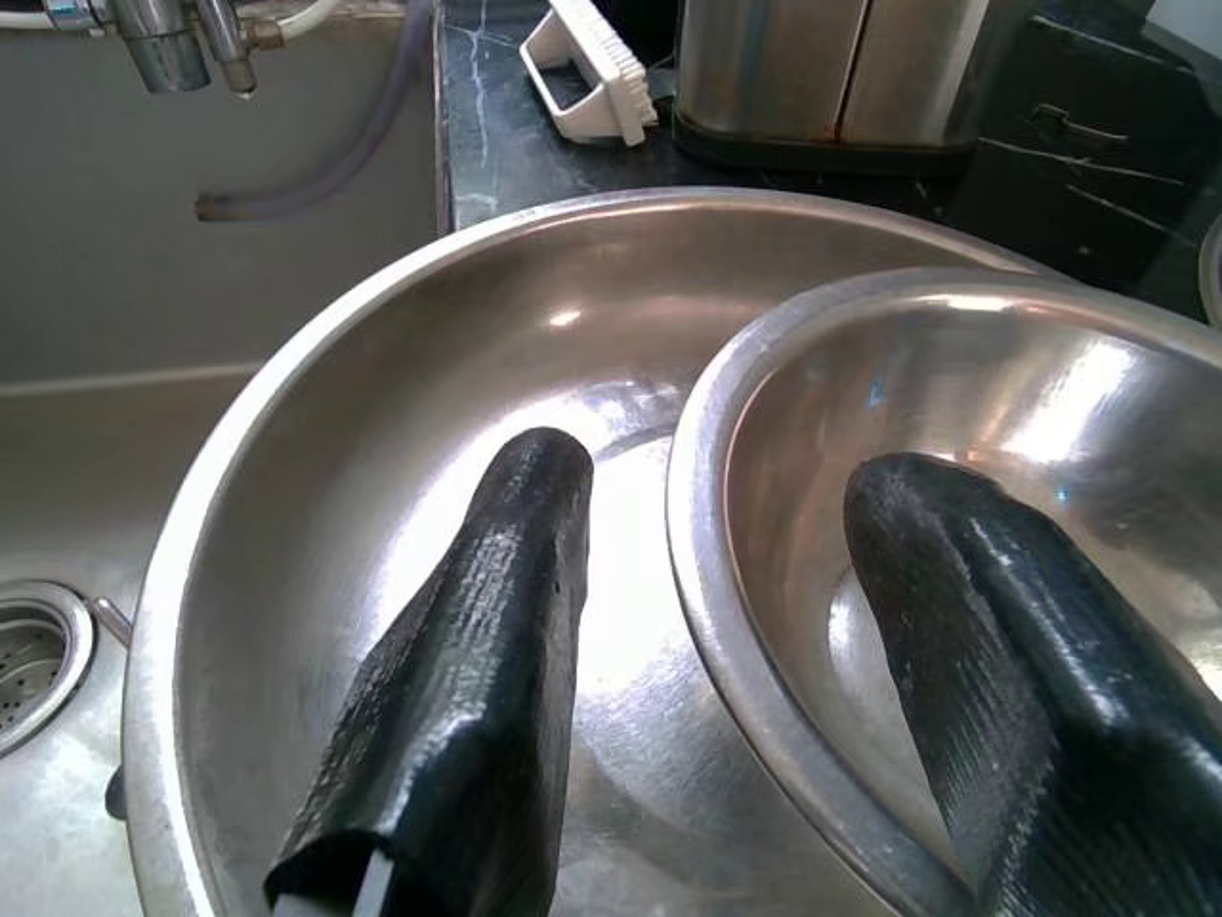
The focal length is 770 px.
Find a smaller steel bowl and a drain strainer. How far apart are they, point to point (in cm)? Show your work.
Smaller steel bowl: pixel (1075, 392), depth ≈ 14.1 cm
Drain strainer: pixel (44, 619), depth ≈ 40.9 cm
Gap in the image plane ≈ 40.1 cm
Depth gap = 40.9 - 14.1 = 26.8 cm
Total distance = sqrt(gap in the image plane^2 + depth gap^2) = sqrt(40.1^2 + 26.8^2) = 48.2 cm
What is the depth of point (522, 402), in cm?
17.0
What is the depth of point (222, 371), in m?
0.505
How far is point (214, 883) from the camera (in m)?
0.086
